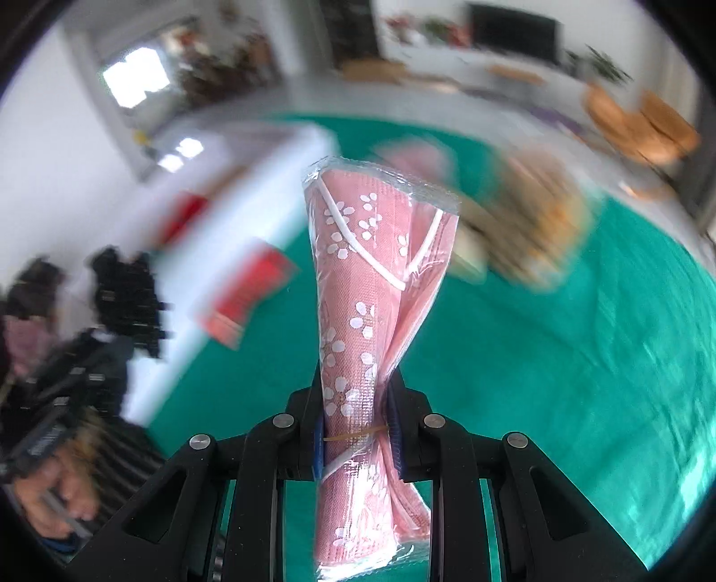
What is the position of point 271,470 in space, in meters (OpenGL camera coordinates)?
(-0.020, -0.042, -0.055)

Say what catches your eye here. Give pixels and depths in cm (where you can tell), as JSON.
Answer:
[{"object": "green tablecloth", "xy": [560, 366], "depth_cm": 20.3}, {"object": "clear plastic bag", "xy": [371, 286]}, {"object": "snack jar", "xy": [546, 224], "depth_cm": 19.8}]

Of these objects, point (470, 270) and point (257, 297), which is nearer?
point (470, 270)

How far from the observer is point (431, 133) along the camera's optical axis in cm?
44.6

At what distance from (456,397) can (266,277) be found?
9.45 inches

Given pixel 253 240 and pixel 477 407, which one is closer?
pixel 477 407

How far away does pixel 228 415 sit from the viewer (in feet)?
0.778

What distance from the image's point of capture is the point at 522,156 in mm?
178

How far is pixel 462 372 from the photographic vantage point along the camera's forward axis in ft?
0.736

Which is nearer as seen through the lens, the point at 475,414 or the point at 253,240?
the point at 475,414

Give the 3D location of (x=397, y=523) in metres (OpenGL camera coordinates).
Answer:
(0.017, -0.092, -0.083)

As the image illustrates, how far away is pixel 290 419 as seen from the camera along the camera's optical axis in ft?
0.250

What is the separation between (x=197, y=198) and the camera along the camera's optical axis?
0.387 metres

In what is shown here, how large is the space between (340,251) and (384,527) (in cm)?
11.0

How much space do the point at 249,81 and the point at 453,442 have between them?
179.24 inches

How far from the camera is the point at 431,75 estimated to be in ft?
6.561

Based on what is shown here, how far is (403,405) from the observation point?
8.4 centimetres

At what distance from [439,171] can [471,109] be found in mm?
1949
